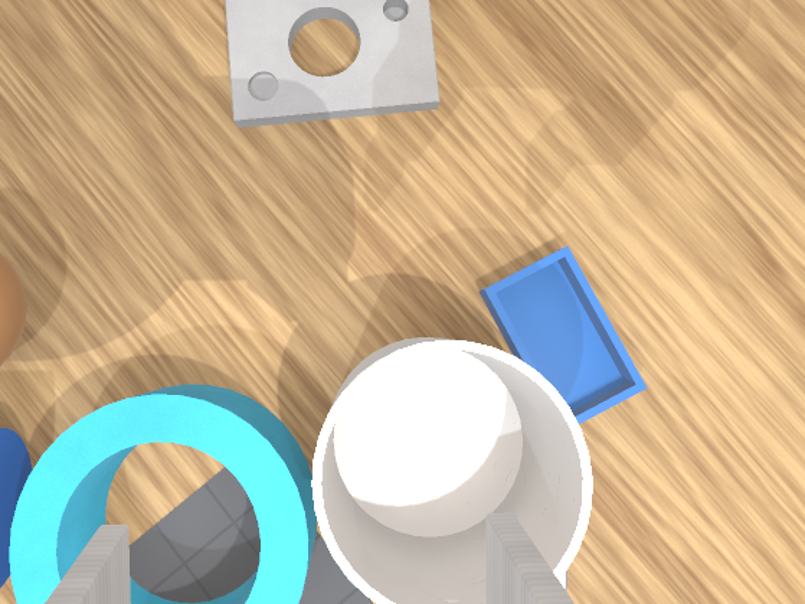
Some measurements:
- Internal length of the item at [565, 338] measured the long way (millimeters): 61
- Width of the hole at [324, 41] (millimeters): 33
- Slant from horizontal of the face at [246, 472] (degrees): 0
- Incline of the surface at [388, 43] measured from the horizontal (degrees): 0
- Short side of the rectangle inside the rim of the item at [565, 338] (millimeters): 34
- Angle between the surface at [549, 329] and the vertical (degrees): 90
